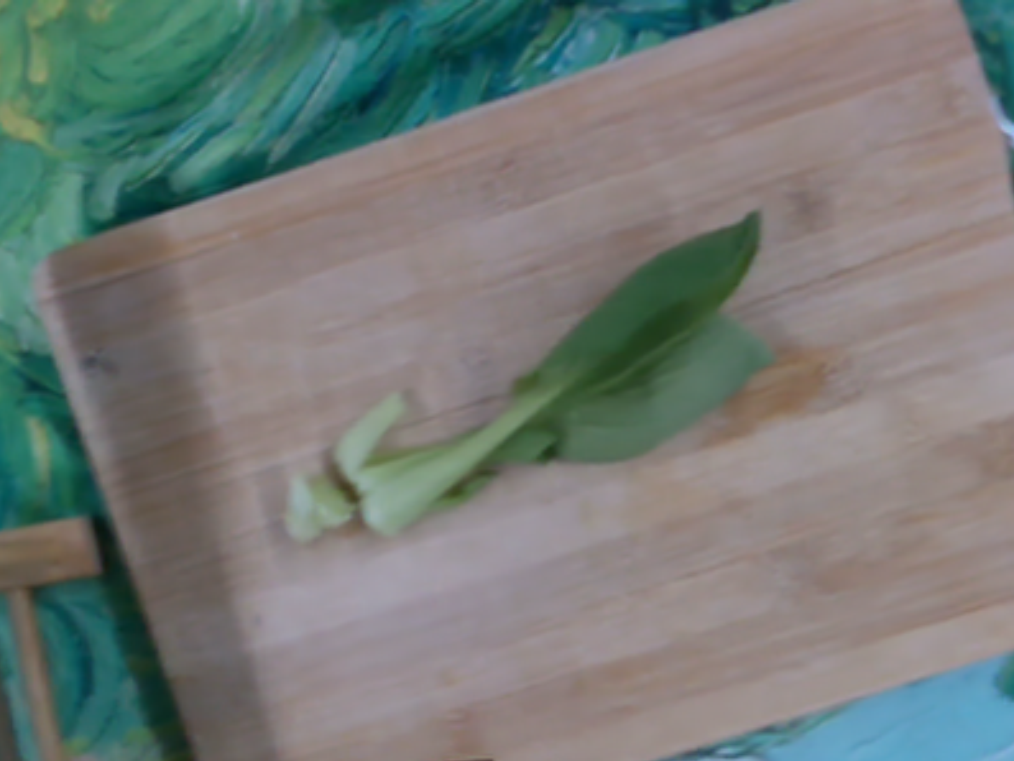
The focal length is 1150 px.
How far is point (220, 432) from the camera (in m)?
0.41
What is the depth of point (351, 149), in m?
0.42
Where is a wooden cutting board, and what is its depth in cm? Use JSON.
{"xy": [874, 532], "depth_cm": 40.4}
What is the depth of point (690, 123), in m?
0.41
